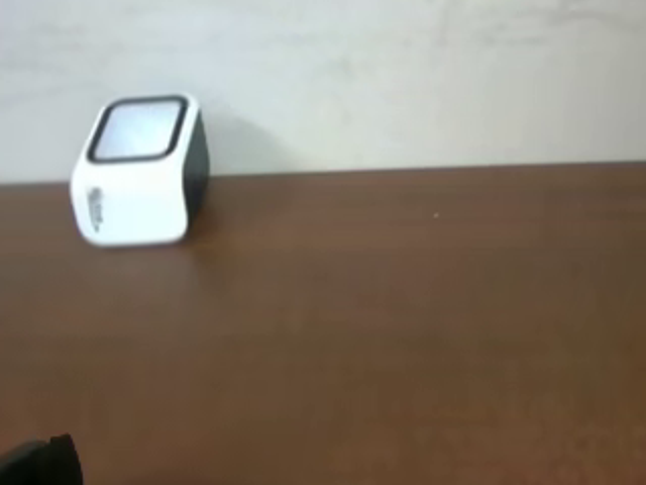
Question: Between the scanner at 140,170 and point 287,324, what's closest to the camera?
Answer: point 287,324

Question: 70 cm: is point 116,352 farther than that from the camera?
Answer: no

